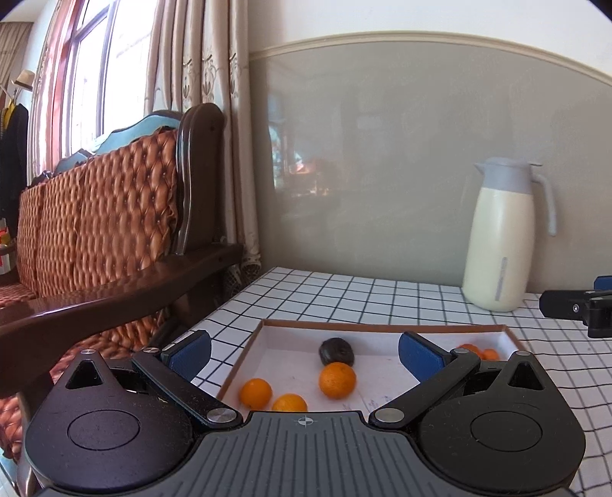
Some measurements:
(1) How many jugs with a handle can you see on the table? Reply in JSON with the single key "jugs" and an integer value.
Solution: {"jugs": 1}
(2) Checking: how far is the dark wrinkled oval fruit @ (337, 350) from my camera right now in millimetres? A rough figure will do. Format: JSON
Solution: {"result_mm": 316}
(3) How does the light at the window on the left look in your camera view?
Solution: Very bright, washed out
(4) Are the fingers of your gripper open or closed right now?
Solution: Open
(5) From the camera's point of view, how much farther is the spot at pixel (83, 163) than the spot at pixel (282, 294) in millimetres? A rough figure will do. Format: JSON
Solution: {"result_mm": 183}
